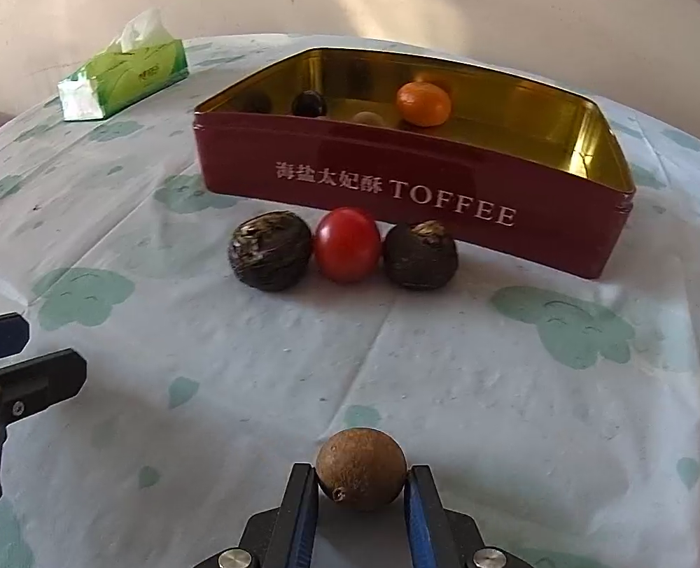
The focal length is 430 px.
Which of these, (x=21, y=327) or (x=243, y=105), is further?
(x=243, y=105)

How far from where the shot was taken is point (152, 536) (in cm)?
10.5

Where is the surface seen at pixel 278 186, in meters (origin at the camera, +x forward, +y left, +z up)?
(0.229, 0.038, 0.054)

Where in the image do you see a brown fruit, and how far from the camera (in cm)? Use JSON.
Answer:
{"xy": [361, 468], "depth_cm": 10.3}

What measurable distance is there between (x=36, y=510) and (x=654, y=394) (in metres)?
0.246

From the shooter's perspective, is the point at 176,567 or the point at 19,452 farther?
the point at 19,452

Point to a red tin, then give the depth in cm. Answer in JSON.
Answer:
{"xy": [432, 201], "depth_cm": 20.3}

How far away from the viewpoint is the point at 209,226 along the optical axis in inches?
8.67

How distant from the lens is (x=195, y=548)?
104 mm

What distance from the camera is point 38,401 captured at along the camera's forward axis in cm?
11.4

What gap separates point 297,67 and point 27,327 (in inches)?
10.81

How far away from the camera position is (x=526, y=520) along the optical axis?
11.0cm

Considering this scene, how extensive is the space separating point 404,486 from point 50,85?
5.508 ft

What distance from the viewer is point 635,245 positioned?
220mm

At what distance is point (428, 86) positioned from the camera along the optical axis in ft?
0.999

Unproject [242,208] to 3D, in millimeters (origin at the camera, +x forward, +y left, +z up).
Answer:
(232, 59, 43)

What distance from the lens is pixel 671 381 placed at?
0.147m

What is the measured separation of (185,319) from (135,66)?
1.243 feet

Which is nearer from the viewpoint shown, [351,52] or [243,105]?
[243,105]
